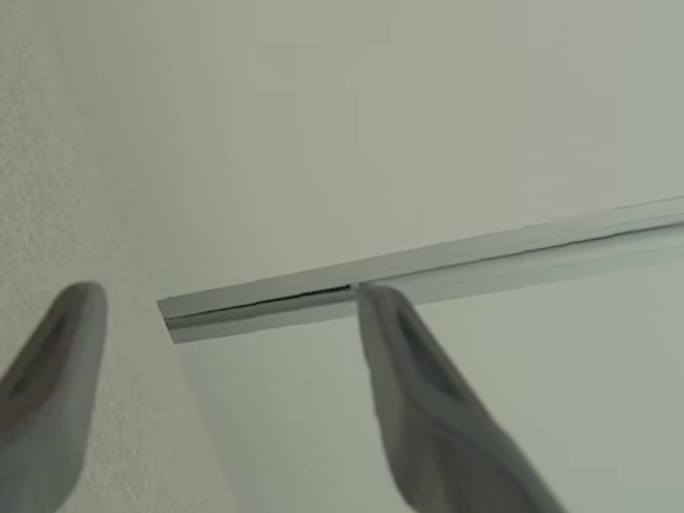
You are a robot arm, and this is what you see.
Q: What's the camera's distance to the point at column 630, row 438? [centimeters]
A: About 88.5 centimeters
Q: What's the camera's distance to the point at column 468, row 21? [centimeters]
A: About 66.7 centimeters
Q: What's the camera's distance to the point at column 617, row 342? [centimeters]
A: About 83.0 centimeters
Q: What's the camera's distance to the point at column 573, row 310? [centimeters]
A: About 81.0 centimeters
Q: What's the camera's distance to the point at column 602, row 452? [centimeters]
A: About 89.3 centimeters
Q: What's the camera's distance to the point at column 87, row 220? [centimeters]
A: About 34.8 centimeters
